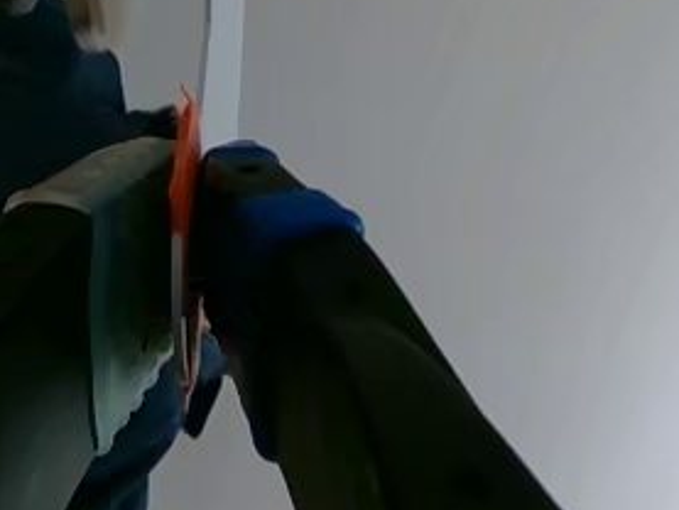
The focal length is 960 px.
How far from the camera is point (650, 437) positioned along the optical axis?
151.3 centimetres

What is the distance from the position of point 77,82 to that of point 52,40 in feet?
0.124

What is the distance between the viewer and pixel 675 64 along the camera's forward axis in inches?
44.33

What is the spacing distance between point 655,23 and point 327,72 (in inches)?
14.91

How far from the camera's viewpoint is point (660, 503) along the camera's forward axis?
1620 mm

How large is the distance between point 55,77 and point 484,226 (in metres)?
0.727

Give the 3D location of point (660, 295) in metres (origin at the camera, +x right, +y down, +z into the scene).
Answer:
(0.433, 0.052, 1.337)

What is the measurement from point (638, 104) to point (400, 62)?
0.295 metres

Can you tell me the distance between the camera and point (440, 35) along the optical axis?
1.075 meters

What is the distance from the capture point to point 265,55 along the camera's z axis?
42.05 inches

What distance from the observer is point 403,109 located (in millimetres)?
1124

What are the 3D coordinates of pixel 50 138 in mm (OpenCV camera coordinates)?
(-179, -72, 582)

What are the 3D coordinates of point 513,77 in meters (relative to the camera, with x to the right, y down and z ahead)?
(0.201, -0.207, 1.114)

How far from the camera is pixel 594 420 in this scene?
1.478m

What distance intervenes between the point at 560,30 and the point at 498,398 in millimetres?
574

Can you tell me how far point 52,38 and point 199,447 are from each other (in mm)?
911

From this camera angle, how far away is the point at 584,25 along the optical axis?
108.5cm

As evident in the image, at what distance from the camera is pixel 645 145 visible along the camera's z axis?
1.187m
